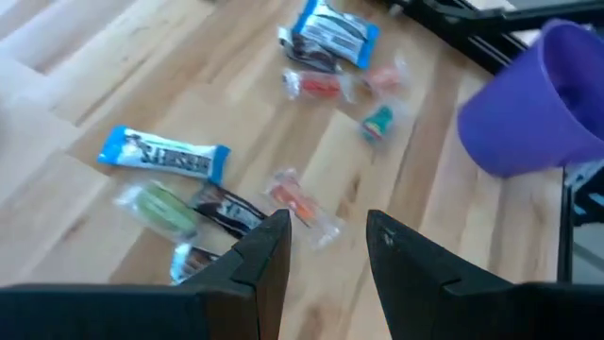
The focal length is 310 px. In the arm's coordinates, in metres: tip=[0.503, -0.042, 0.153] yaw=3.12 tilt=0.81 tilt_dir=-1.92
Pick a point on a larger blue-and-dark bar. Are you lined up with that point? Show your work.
Larger blue-and-dark bar: pixel (331, 36)
Spot straight below the gripper: (255, 269)
Offset right in the image ≈ 0.063 m
Offset up in the image ≈ 0.244 m
Image right, in the arm's axes = (cos(yaw), sin(yaw)) = (cos(3.12), sin(3.12)) = (-1.000, 0.022)
Image up, in the arm's axes = (-sin(yaw), cos(yaw)) = (-0.022, -1.000)
Move = offset right × image right + offset up × image up = 0.063 × (-1.000, 0.022) + 0.244 × (-0.022, -1.000) = (-0.068, -0.243) m
Target = tip + move = (0.503, -0.042) + (-0.068, -0.243) = (0.435, -0.285) m
Length of the move = √((-0.068)² + (-0.243)²) = 0.252 m
Lined up (within 0.02 m)? 0.252 ≥ 0.02, so no
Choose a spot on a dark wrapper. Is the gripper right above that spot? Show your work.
Dark wrapper: pixel (226, 210)
Spot straight below the gripper: (255, 269)
Offset right in the image ≈ -0.029 m
Offset up in the image ≈ 0.042 m
Image right, in the arm's axes = (cos(yaw), sin(yaw)) = (cos(3.12), sin(3.12)) = (-1.000, 0.022)
Image up, in the arm's axes = (-sin(yaw), cos(yaw)) = (-0.022, -1.000)
Move = offset right × image right + offset up × image up = -0.029 × (-1.000, 0.022) + 0.042 × (-0.022, -1.000) = (0.028, -0.043) m
Target = tip + move = (0.503, -0.042) + (0.028, -0.043) = (0.531, -0.085) m
Length of the move = √(0.028² + (-0.043)²) = 0.051 m
Lined up (within 0.02 m)? 0.051 ≥ 0.02, so no
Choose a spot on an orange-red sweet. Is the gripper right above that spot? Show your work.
Orange-red sweet: pixel (300, 202)
Spot straight below the gripper: (255, 269)
Offset right in the image ≈ 0.037 m
Offset up in the image ≈ 0.059 m
Image right, in the arm's axes = (cos(yaw), sin(yaw)) = (cos(3.12), sin(3.12)) = (-1.000, 0.022)
Image up, in the arm's axes = (-sin(yaw), cos(yaw)) = (-0.022, -1.000)
Move = offset right × image right + offset up × image up = 0.037 × (-1.000, 0.022) + 0.059 × (-0.022, -1.000) = (-0.038, -0.058) m
Target = tip + move = (0.503, -0.042) + (-0.038, -0.058) = (0.465, -0.100) m
Length of the move = √((-0.038)² + (-0.058)²) = 0.069 m
Lined up (within 0.02 m)? 0.069 ≥ 0.02, so no
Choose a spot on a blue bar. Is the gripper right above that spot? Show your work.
Blue bar: pixel (165, 157)
Spot straight below the gripper: (255, 269)
Offset right in the image ≈ -0.081 m
Offset up in the image ≈ 0.081 m
Image right, in the arm's axes = (cos(yaw), sin(yaw)) = (cos(3.12), sin(3.12)) = (-1.000, 0.022)
Image up, in the arm's axes = (-sin(yaw), cos(yaw)) = (-0.022, -1.000)
Move = offset right × image right + offset up × image up = -0.081 × (-1.000, 0.022) + 0.081 × (-0.022, -1.000) = (0.079, -0.083) m
Target = tip + move = (0.503, -0.042) + (0.079, -0.083) = (0.582, -0.125) m
Length of the move = √(0.079² + (-0.083)²) = 0.115 m
Lined up (within 0.02 m)? 0.115 ≥ 0.02, so no
